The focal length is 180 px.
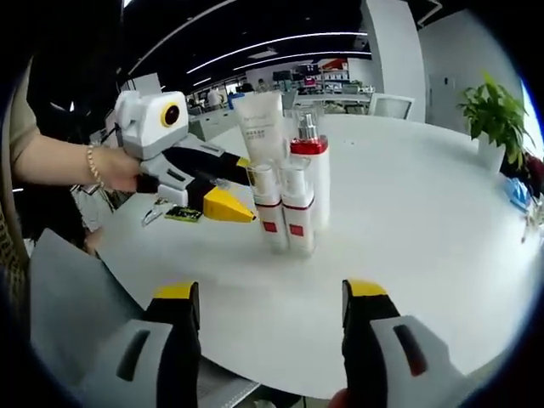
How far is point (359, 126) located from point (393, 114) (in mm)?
589

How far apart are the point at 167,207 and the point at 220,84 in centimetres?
578.8

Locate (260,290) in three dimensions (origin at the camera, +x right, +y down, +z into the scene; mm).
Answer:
(-11, 99, 189)

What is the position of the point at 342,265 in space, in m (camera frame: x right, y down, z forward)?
(0.086, 0.074, 0.192)

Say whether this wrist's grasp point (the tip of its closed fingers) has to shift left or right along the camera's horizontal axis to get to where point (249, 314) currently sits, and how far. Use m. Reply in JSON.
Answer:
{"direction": "left", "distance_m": 0.034}

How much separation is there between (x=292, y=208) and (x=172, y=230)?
0.854 feet

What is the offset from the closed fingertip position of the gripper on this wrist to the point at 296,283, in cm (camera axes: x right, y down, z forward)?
(1.8, 3.5, 6.0)

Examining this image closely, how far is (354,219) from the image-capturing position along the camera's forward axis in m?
0.248

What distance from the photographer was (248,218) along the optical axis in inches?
6.22

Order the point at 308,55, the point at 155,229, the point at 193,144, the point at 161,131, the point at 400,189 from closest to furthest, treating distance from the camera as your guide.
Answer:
1. the point at 161,131
2. the point at 193,144
3. the point at 400,189
4. the point at 155,229
5. the point at 308,55

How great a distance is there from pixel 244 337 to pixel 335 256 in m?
0.143

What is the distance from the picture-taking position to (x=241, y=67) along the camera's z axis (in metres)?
4.304

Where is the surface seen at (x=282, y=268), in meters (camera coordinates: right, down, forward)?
(0.015, 0.079, 0.208)

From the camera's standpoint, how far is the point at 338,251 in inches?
8.28

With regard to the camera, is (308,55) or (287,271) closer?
(287,271)

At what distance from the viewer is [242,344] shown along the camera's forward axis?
13.7 cm

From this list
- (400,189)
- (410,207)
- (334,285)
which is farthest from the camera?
(400,189)

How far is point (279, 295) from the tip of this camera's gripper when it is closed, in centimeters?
6.9

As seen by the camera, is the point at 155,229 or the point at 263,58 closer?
the point at 155,229

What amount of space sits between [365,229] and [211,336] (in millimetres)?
238

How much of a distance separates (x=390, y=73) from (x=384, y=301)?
9.089ft

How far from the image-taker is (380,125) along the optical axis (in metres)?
0.661

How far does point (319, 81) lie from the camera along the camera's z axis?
3921mm

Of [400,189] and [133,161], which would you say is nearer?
[133,161]

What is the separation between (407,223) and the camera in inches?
8.35

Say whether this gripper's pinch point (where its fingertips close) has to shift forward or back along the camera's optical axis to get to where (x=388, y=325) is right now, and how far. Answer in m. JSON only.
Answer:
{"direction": "back", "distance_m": 0.082}

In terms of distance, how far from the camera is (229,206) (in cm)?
15.6
